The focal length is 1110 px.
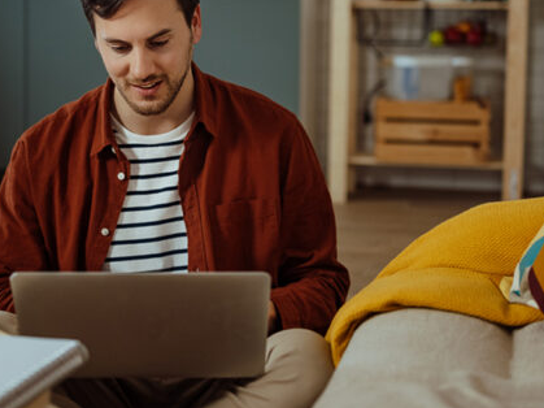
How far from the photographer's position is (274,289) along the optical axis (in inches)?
70.3

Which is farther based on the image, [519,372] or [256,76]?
[256,76]

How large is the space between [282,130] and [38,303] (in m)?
0.66

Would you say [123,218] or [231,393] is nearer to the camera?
[231,393]

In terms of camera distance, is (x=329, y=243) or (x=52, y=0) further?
(x=52, y=0)

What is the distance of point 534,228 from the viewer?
68.6 inches

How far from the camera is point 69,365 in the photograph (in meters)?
1.11

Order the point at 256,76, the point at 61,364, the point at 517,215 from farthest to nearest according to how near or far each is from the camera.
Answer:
1. the point at 256,76
2. the point at 517,215
3. the point at 61,364

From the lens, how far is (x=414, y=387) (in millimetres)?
1289

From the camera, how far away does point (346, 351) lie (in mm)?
1512

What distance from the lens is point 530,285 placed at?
1528 mm

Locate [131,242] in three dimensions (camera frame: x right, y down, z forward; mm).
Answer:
(-226, 62, 1794)

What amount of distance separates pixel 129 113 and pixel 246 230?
277 mm

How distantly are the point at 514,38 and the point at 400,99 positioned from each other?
0.58 meters

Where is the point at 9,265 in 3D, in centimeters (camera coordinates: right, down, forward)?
(-42, 10, 179)

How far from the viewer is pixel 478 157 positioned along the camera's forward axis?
4.85 m

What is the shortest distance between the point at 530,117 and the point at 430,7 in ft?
2.54

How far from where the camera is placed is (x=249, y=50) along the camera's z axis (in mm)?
4759

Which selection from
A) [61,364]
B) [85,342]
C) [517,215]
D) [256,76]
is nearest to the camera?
[61,364]

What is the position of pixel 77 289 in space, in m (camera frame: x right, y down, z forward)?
(-0.23, 0.10, 1.30)

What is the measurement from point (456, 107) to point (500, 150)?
18.3 inches

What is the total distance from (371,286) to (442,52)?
361cm

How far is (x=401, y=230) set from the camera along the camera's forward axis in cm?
420
